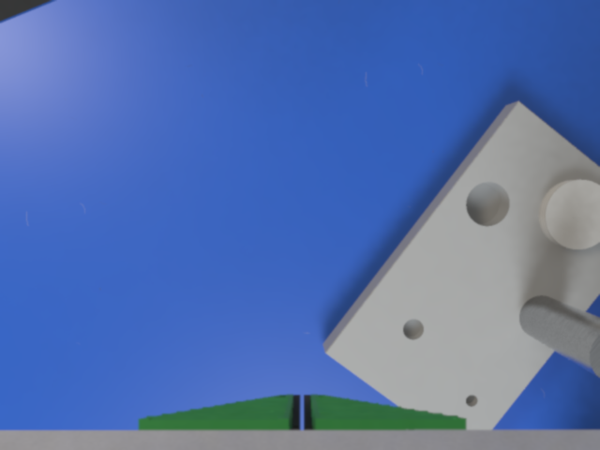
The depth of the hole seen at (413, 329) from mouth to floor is 0.6 centimetres.
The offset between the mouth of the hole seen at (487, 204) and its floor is 1.3 centimetres.
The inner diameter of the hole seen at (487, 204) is 2.5 centimetres.
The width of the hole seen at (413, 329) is 1.2 centimetres.
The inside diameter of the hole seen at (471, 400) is 0.7 centimetres.
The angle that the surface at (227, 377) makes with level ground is 0 deg.
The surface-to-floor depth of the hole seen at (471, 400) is 0.5 centimetres.
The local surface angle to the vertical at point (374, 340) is 90 deg.
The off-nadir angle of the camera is 5 deg.
